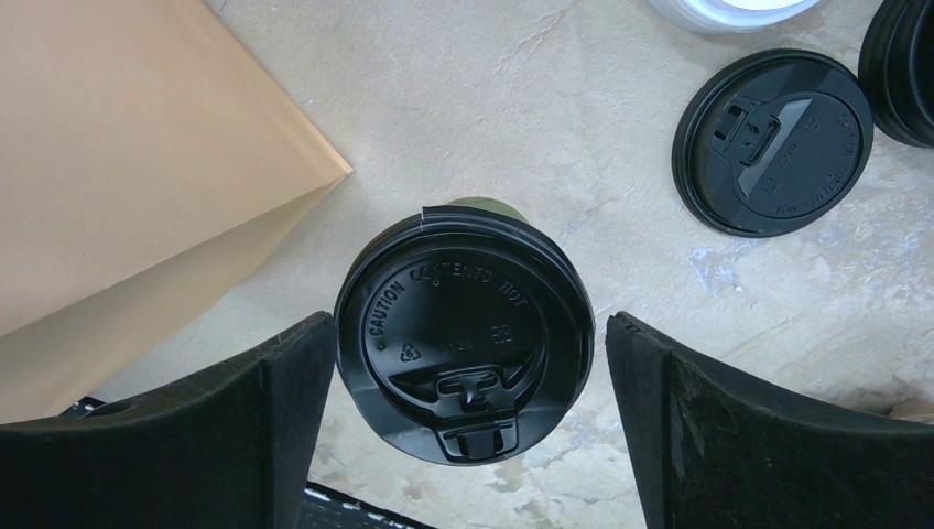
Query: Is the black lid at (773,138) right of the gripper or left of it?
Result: right
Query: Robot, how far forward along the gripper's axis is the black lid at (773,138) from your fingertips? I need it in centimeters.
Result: 10.5 centimetres
